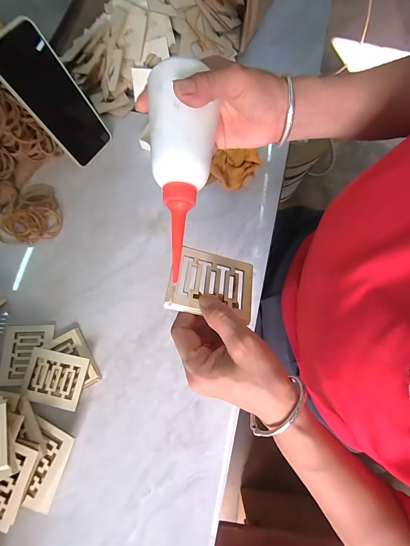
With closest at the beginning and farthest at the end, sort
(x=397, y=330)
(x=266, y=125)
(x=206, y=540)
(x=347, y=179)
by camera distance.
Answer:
(x=397, y=330), (x=266, y=125), (x=206, y=540), (x=347, y=179)

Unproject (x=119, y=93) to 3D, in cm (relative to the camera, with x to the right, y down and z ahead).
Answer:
(-16.0, -33.6, 51.2)

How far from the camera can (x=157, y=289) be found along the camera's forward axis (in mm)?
399

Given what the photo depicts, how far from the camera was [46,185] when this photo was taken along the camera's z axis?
1.503ft

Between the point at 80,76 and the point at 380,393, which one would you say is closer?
the point at 380,393

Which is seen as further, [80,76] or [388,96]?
[80,76]

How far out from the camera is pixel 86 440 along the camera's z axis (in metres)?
0.339

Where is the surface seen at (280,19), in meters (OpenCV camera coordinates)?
(0.147, -0.494, 0.534)

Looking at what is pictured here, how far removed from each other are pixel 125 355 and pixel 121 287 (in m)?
0.100

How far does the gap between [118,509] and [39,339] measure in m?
0.241

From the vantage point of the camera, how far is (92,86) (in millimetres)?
514

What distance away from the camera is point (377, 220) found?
0.213 metres

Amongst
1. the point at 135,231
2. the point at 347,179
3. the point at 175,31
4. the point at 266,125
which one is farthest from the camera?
the point at 347,179

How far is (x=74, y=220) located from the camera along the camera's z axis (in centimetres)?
43.8

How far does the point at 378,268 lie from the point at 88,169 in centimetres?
45.1

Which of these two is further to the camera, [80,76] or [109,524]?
[80,76]

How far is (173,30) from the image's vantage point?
477mm

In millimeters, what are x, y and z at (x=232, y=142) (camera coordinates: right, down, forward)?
(29, -136, 282)

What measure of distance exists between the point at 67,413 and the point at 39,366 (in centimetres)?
7.4

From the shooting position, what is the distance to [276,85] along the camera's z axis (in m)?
0.240

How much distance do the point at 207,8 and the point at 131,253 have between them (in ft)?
1.491

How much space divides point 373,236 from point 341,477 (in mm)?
191

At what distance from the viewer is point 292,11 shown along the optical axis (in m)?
0.541
